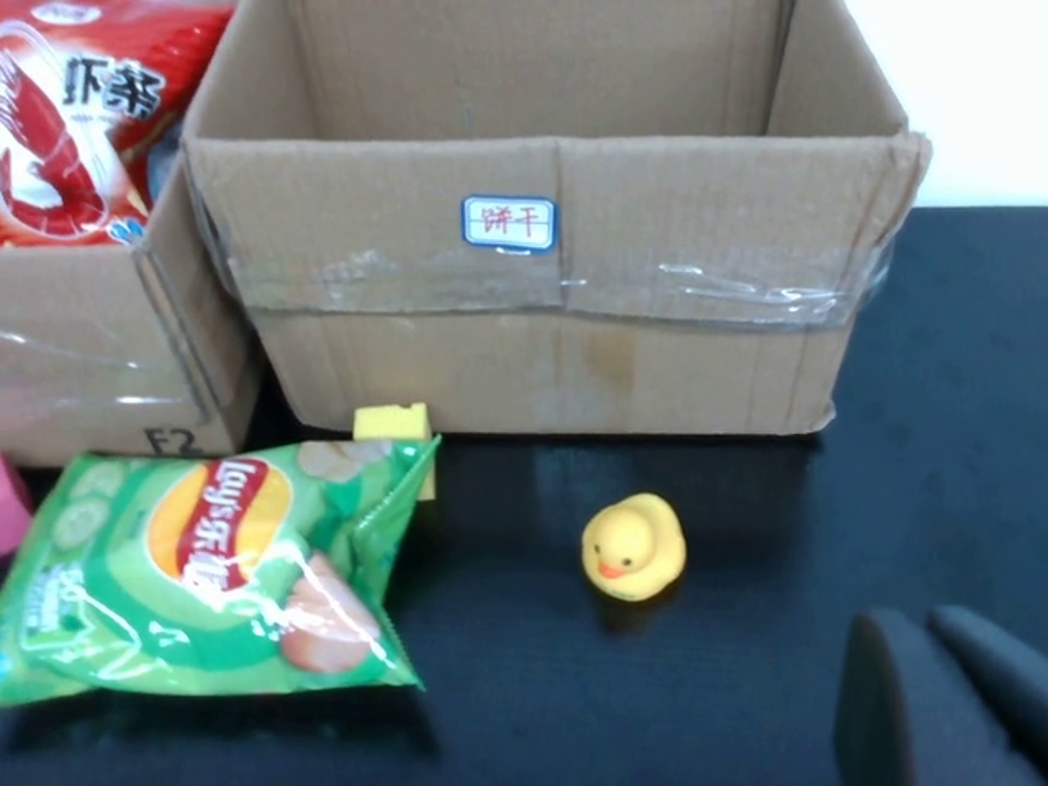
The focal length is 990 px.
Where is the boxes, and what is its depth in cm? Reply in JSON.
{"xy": [541, 352], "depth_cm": 47.5}
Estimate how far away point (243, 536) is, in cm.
41.1
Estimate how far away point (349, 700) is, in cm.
43.9
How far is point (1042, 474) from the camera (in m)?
0.499
